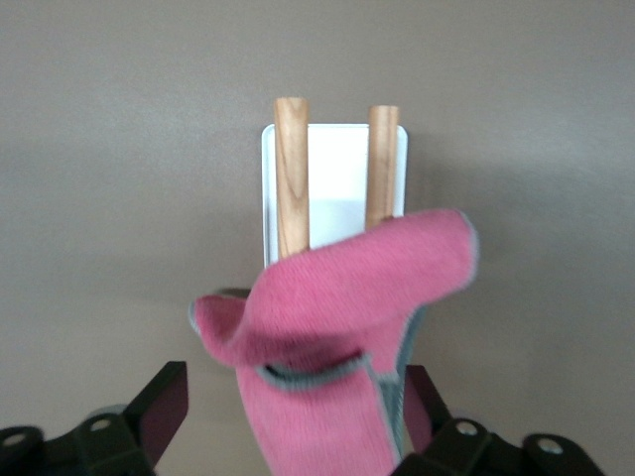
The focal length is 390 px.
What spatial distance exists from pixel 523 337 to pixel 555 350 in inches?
1.16

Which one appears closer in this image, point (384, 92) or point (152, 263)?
point (384, 92)

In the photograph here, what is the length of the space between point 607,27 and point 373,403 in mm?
297

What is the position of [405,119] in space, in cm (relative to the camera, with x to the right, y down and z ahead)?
(6.3, -9.1, 28.3)

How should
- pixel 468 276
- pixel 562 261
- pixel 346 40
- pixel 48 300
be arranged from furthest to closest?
pixel 48 300 > pixel 562 261 > pixel 346 40 > pixel 468 276

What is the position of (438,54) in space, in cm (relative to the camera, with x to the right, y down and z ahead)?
(8.4, -13.5, 27.3)

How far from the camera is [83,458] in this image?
0.091 meters

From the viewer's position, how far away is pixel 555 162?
11.25 inches

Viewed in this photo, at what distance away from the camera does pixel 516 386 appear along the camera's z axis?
0.325 meters

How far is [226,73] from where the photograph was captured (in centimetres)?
28.1

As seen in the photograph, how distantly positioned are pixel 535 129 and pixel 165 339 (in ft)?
1.113

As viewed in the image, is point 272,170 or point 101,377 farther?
point 101,377

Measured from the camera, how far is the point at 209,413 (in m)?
0.342

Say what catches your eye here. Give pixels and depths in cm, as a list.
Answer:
- tray (337, 178): 28.9 cm
- cloth (348, 317): 16.6 cm

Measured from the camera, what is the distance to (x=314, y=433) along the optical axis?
18.3 centimetres

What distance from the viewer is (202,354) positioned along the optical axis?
1.083 ft

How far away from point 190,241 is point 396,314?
7.74 inches

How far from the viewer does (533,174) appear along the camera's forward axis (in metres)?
0.288
